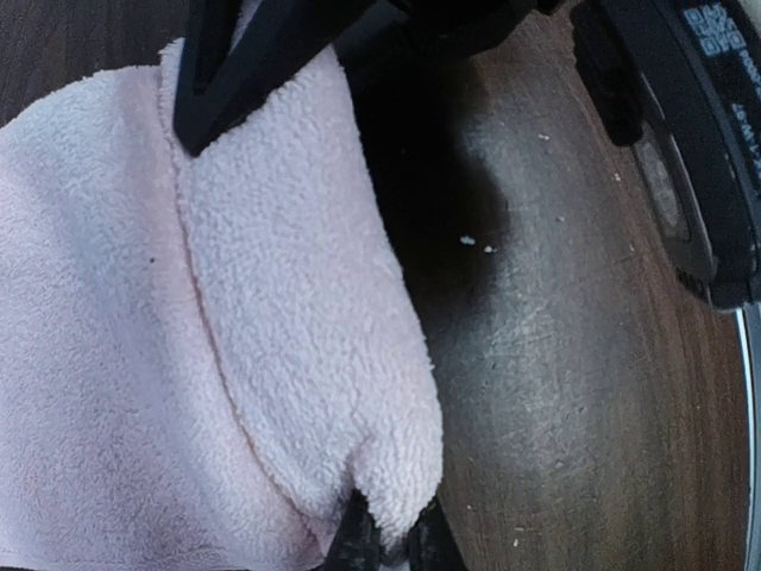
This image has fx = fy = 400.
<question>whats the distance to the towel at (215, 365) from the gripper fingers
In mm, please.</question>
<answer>58 millimetres</answer>
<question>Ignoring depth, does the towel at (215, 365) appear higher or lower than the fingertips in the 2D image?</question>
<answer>higher</answer>
